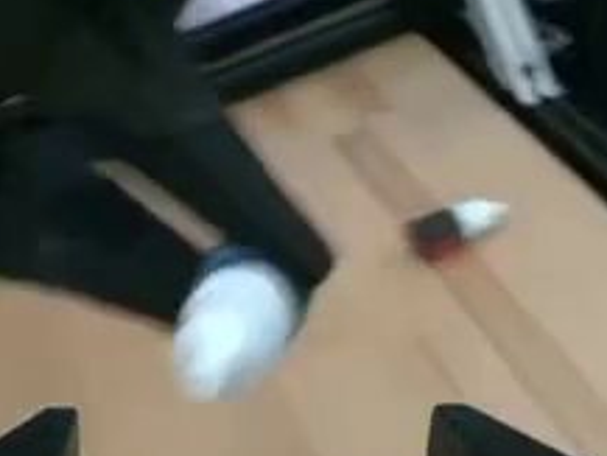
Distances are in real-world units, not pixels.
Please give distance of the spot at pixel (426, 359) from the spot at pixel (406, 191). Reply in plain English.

Looks like 11.6 cm.

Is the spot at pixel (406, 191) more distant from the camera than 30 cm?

Yes.

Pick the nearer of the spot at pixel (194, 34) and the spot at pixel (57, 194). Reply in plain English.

The spot at pixel (57, 194) is nearer.

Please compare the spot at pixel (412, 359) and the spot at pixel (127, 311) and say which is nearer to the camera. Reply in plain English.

The spot at pixel (127, 311) is closest.

